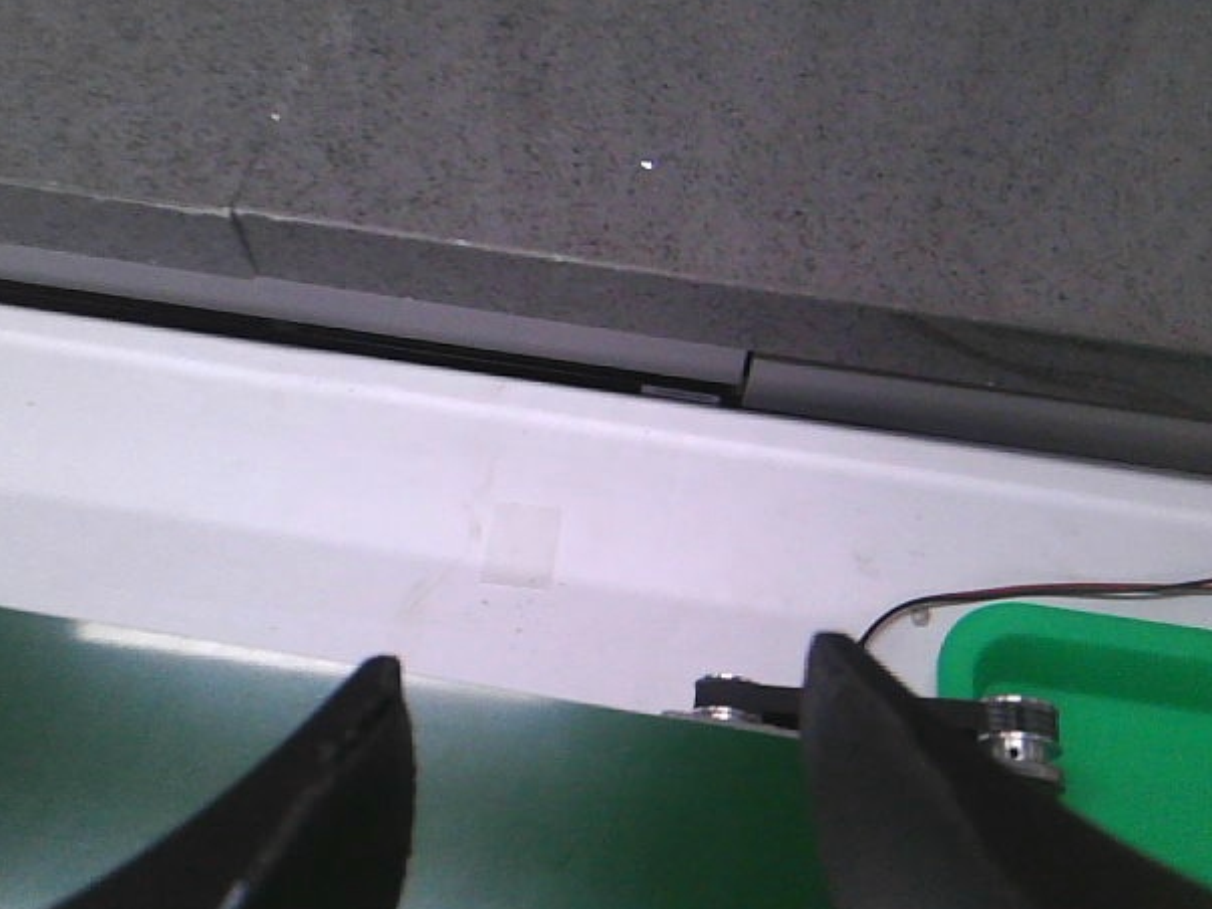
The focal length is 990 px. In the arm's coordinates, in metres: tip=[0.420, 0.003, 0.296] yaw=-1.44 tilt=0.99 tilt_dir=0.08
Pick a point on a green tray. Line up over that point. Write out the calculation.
Green tray: at (1150, 694)
Spot straight below the gripper: below the image
Offset right in the image: about 0.229 m
Offset up in the image: about 0.107 m
Image right, in the arm's axes = (cos(yaw), sin(yaw)) = (cos(-1.44), sin(-1.44)) = (0.130, -0.991)
Image up, in the arm's axes = (-sin(yaw), cos(yaw)) = (0.991, 0.130)
Move = offset right * image right + offset up * image up = 0.229 * (0.130, -0.991) + 0.107 * (0.991, 0.130) = (0.136, -0.213) m
Goal = tip + move = (0.420, 0.003) + (0.136, -0.213) = (0.556, -0.210) m
Length of the move = sqrt(0.136^2 + (-0.213)^2) = 0.253 m
Lined up to begin with (within 0.02 m)? 0.253 >= 0.02, so no
